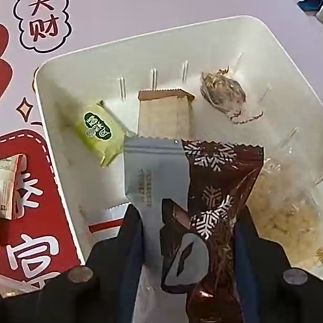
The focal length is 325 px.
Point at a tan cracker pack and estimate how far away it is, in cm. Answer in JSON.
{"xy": [163, 112], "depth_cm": 34.1}
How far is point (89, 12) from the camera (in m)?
0.436
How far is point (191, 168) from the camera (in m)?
0.115
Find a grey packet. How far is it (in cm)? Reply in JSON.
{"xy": [151, 176], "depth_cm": 11.4}
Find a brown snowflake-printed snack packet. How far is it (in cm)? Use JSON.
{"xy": [210, 230], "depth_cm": 11.0}
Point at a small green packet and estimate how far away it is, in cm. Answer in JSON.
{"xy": [100, 131], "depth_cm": 32.2}
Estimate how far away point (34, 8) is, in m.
0.431
